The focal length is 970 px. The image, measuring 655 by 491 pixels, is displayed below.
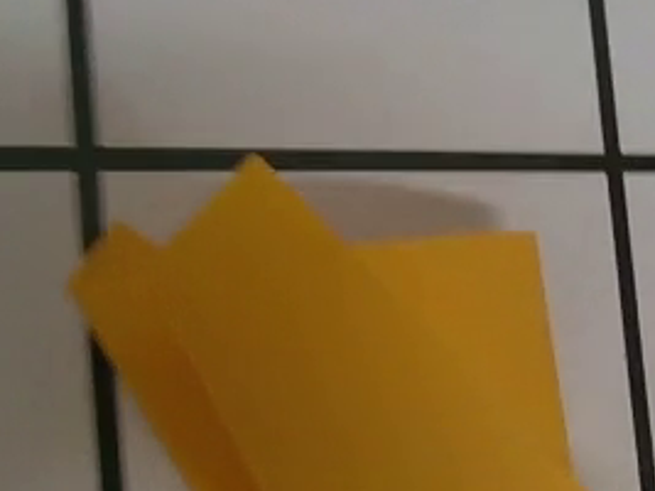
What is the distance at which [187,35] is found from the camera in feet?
0.558

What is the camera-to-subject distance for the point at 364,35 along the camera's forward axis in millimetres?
180

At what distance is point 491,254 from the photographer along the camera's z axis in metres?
0.176

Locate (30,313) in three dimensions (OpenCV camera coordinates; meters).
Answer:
(-0.045, 0.011, 0.154)

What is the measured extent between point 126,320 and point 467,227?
0.208ft

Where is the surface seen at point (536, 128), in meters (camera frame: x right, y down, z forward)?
(0.040, -0.022, 0.187)

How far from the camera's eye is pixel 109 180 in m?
0.161

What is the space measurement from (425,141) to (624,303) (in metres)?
0.051

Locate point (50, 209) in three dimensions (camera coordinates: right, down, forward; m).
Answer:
(-0.043, -0.005, 0.158)

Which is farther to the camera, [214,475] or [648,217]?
[648,217]

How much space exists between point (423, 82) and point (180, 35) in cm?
4.4

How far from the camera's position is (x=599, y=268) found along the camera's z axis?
0.611 ft

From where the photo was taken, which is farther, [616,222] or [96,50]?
[616,222]

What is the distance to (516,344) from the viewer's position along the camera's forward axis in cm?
17.4

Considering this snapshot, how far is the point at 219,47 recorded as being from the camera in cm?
17.1

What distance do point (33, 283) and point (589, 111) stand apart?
0.109 m

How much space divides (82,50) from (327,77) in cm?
4.1

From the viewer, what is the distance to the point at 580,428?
0.178 meters

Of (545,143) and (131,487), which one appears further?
(545,143)

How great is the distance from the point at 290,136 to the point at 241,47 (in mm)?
17

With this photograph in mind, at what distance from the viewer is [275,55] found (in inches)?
6.86
